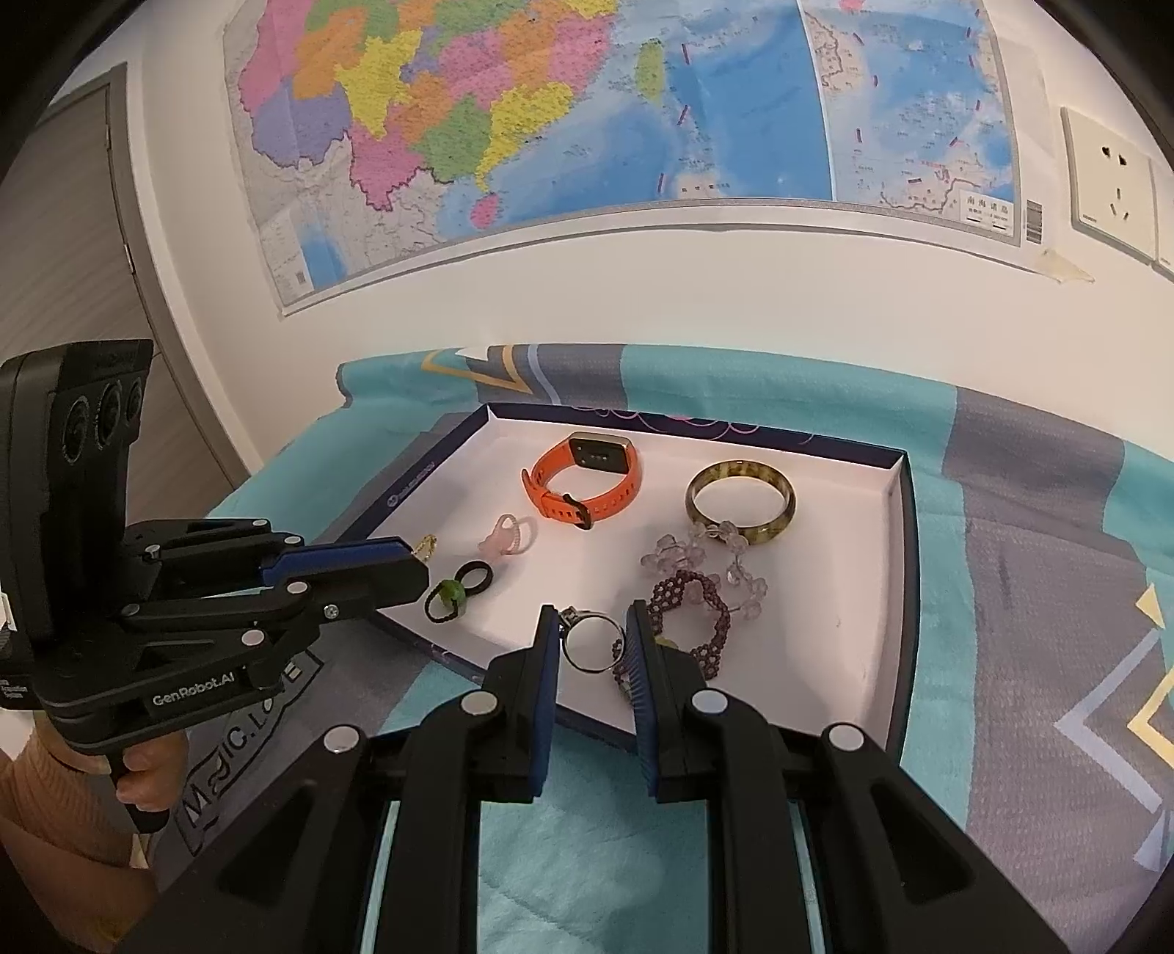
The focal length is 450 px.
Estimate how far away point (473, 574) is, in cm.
24.3
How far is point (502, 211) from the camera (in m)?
0.315
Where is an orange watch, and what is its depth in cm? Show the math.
Pixel: (596, 452)
Opposite edges: (540, 511), (633, 446)
Span in the image = sqrt((633 - 540)^2 + (511 - 446)^2) = 113 px
Real span ≈ 6.8 cm
Depth = focal length * real span / span in the image = 450 * 6.8 / 113 = 27.1 cm
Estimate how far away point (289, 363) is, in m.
0.667
